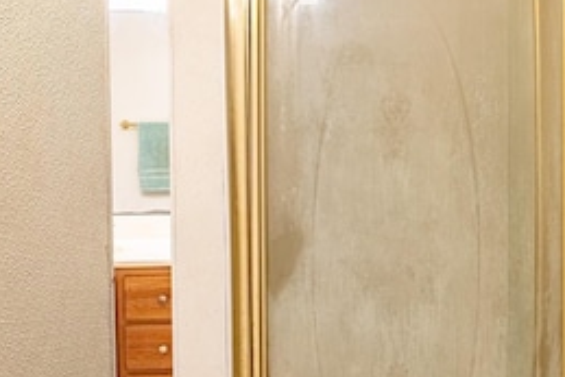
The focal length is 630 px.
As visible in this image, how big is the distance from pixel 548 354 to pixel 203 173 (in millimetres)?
1041

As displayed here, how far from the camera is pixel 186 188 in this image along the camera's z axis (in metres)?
1.66

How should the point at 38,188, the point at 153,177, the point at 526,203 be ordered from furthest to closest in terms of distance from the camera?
the point at 153,177
the point at 526,203
the point at 38,188

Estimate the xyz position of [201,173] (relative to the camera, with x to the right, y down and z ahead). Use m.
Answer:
(-0.20, -0.04, 1.65)

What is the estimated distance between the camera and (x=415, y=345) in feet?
5.60

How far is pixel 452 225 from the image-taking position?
1.67m

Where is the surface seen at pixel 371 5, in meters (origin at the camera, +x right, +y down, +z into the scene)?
(0.25, -0.49, 1.65)

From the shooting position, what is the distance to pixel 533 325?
1645 millimetres

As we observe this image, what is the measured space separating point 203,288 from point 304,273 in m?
0.27

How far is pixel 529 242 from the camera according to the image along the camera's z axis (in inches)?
64.3

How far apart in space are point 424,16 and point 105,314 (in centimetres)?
114

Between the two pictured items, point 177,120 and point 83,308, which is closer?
point 83,308

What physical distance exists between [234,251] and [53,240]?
3.12 ft

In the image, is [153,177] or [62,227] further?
[153,177]

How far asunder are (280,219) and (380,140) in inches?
13.7

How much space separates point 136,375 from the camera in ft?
7.26

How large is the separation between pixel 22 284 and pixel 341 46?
3.82 feet

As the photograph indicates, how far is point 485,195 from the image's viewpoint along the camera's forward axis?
5.41 feet

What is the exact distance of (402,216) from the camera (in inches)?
66.6

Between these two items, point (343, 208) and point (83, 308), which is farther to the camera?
point (343, 208)

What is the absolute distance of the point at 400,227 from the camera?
66.7 inches

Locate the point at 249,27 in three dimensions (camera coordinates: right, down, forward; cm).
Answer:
(-8, -43, 167)

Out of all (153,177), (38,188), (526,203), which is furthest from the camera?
(153,177)
